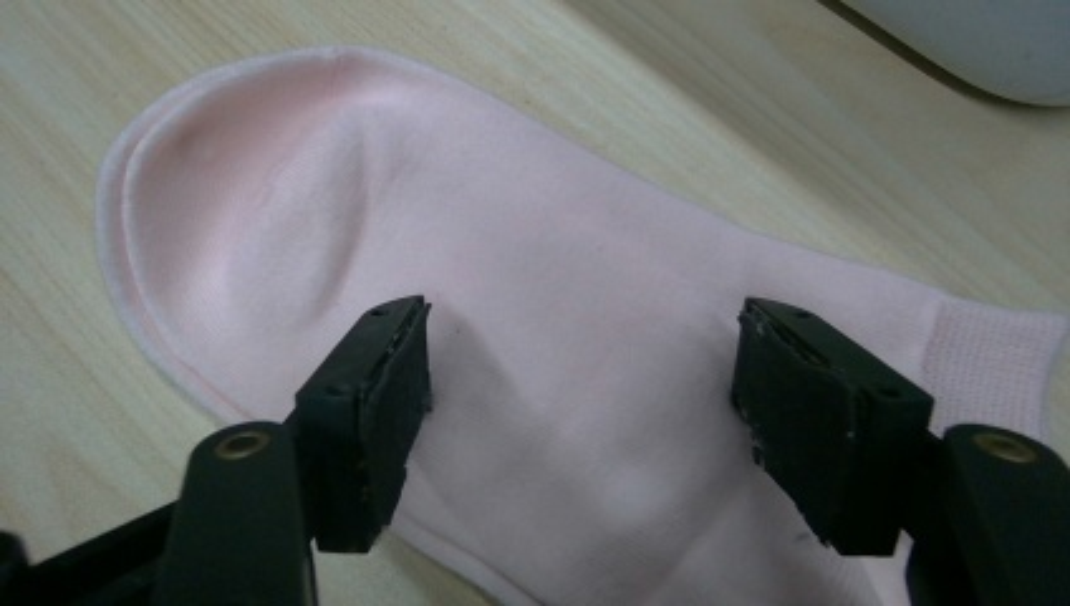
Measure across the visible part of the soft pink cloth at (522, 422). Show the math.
Actual size ≈ 9.0 cm
Endpoints: (464, 572), (621, 172)
Size in pixels = √((621 − 464)² + (572 − 172)²) = 430 px
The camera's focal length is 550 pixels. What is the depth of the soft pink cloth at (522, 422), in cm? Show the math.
Distance = focal length × actual size / size in pixels = 550 × 9.0 / 430 = 11.5 cm
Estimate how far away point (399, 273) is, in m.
0.12
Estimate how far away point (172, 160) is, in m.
0.12
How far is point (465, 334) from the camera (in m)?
0.12
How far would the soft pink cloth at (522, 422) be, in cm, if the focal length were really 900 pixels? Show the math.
Distance = focal length × actual size / size in pixels = 900 × 9.0 / 430 = 18.8 cm
